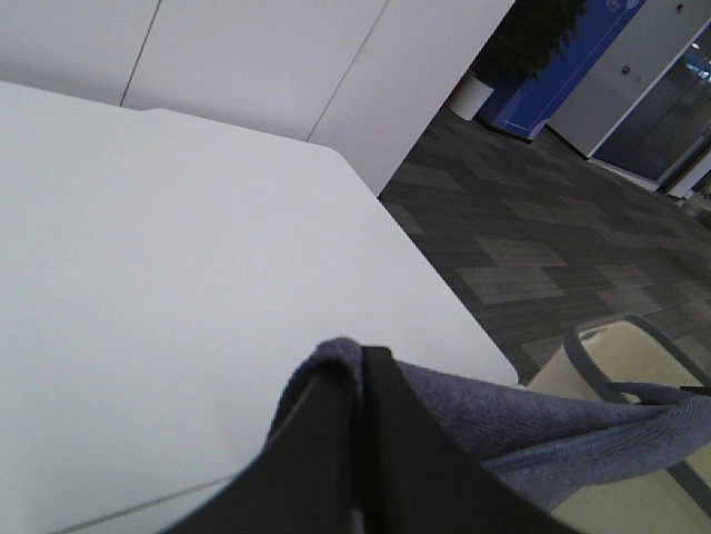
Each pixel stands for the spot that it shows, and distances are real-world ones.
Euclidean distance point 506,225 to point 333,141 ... 2.89 m
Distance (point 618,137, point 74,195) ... 7.52 m
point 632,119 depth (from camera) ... 6.95 m
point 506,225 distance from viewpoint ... 3.91 m
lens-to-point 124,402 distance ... 0.47 m
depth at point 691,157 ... 7.88 m
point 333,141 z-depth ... 1.25 m
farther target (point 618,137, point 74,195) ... Point 618,137
